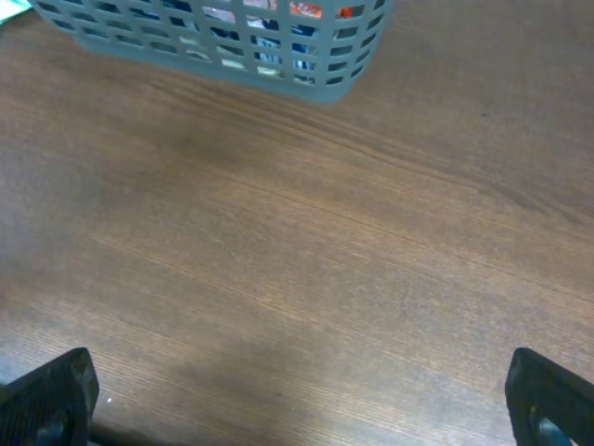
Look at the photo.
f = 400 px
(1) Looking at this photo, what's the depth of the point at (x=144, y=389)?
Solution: About 34.8 centimetres.
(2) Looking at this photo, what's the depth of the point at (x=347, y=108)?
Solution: About 43.4 centimetres.
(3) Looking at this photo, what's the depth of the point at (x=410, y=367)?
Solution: About 35.3 centimetres.
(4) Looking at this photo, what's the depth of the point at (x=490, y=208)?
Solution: About 39.9 centimetres.
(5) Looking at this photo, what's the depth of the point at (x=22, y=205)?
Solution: About 40.0 centimetres.
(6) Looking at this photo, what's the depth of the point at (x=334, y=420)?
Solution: About 34.0 centimetres.
